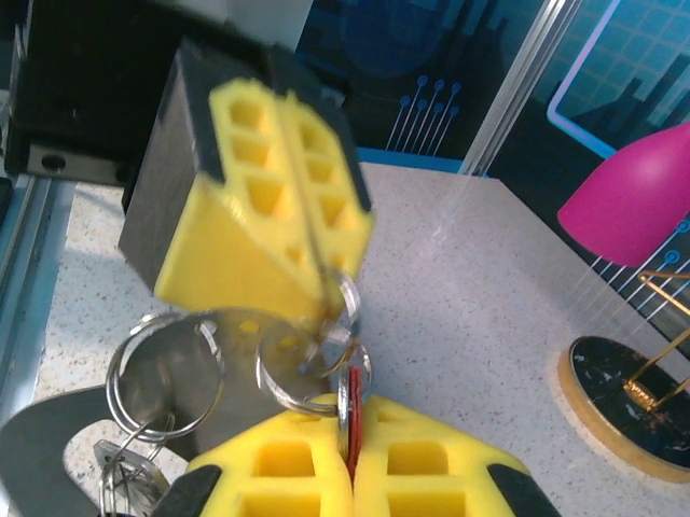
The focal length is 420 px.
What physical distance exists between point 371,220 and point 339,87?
6.8 cm

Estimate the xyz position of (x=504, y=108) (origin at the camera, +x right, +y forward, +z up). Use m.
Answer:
(0.296, 0.789, 0.291)

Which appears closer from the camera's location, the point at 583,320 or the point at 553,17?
the point at 583,320

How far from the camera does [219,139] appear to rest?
9.1 cm

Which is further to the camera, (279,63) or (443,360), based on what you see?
(443,360)

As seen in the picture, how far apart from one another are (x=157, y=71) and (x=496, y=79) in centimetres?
79.4

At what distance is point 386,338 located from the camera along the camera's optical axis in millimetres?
409

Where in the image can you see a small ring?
(305, 372)

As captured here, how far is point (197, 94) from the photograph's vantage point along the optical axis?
0.094 m

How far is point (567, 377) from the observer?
0.425m

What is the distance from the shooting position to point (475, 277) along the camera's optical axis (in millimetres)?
542

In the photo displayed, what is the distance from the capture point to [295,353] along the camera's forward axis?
0.306 ft

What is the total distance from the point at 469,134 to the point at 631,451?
25.03 inches

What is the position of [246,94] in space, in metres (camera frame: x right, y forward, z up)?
(-0.025, 0.103, 0.042)

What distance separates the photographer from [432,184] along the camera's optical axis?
723 millimetres

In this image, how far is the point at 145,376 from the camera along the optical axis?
0.102 metres

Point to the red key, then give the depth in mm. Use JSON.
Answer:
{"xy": [352, 404], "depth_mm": 78}

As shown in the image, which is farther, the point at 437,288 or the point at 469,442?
the point at 437,288

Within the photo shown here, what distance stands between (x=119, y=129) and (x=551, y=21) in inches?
31.40
